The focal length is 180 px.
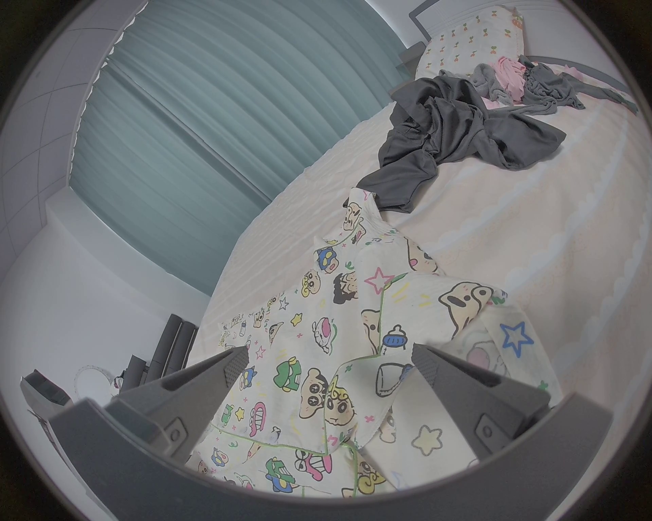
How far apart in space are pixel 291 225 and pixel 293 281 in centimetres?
27.5

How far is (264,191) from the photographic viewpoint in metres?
1.349

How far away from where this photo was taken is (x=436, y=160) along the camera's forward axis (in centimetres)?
22.7

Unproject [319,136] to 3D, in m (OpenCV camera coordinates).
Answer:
(-0.047, -0.909, 1.119)

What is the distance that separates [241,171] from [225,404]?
4.802 feet

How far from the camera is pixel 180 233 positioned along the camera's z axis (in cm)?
150.4

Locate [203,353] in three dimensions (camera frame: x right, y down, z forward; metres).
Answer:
(-0.416, 0.314, 0.476)

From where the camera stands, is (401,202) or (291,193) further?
(291,193)

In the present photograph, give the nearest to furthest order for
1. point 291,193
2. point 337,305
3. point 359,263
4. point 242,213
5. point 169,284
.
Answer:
1. point 359,263
2. point 337,305
3. point 291,193
4. point 242,213
5. point 169,284

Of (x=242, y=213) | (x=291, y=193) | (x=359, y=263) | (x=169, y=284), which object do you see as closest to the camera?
(x=359, y=263)

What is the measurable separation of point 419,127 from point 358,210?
179 mm

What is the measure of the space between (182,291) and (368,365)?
268.8cm

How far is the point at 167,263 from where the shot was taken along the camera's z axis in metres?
1.715

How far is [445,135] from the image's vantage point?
19.4 centimetres

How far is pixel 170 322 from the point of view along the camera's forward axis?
1.545 meters

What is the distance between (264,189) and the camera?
4.377 feet

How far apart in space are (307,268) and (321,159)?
89.1 cm

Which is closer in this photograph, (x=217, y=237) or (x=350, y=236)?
(x=350, y=236)

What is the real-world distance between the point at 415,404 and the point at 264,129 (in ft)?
4.937

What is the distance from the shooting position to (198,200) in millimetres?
1317

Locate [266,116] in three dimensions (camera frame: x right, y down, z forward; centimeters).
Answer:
(-42.1, -102.3, 98.4)

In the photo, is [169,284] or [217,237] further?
[169,284]

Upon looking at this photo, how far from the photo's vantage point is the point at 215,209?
139.6cm
